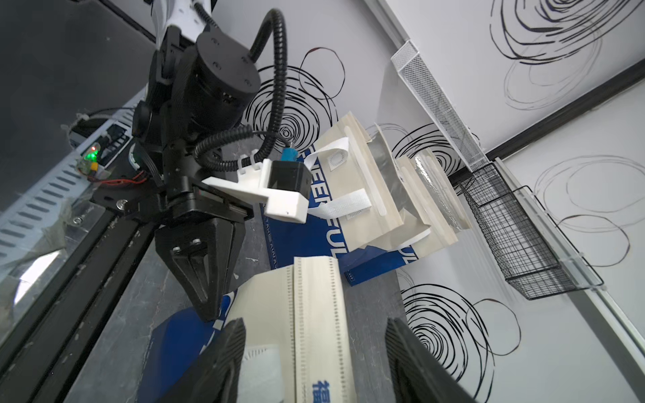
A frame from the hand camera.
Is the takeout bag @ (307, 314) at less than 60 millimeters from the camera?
No
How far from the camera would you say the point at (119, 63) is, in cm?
Roughly 42 centimeters
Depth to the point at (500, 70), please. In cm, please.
Roughly 56 centimeters
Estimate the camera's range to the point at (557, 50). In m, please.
Roughly 0.53 meters
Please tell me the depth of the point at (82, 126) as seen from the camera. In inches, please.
Roughly 13 inches
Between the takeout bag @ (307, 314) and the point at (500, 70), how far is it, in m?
Roughly 0.73 meters
